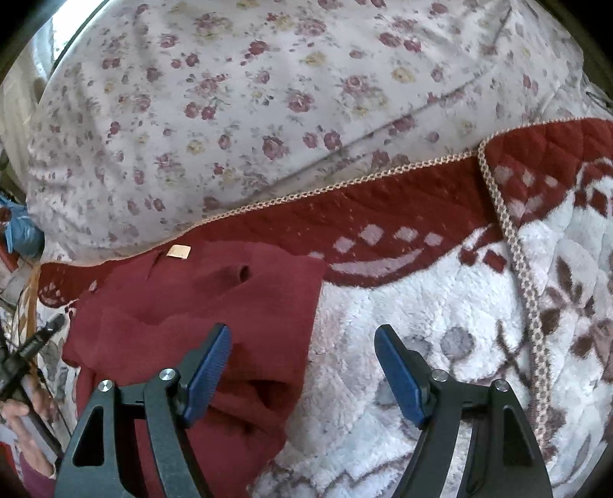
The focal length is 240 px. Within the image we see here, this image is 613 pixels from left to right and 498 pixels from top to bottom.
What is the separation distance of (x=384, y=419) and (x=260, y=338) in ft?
0.30

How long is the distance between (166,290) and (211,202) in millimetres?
129

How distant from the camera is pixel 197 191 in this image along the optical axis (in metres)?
0.28

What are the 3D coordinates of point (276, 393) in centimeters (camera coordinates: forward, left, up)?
(12.2, 1.5, -7.6)

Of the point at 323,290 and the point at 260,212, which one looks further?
the point at 260,212

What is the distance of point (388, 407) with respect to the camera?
0.12m

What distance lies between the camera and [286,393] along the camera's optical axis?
123 millimetres

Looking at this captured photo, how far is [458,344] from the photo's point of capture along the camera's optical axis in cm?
12.4

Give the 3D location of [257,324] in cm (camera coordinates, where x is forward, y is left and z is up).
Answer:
(13.7, 2.7, -3.7)

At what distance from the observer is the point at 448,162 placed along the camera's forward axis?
0.688 feet

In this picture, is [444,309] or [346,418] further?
[444,309]

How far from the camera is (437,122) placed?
0.626ft

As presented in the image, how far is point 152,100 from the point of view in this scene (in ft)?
0.72

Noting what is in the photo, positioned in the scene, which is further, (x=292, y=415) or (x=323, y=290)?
(x=323, y=290)

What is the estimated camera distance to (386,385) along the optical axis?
4.99 inches

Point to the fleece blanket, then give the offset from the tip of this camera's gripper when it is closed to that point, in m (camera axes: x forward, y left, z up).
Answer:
[440,306], offset (0.016, -0.097, 0.006)

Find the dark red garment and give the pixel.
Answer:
(199, 306)

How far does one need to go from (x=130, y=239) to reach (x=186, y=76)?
295mm

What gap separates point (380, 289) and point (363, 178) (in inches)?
5.45
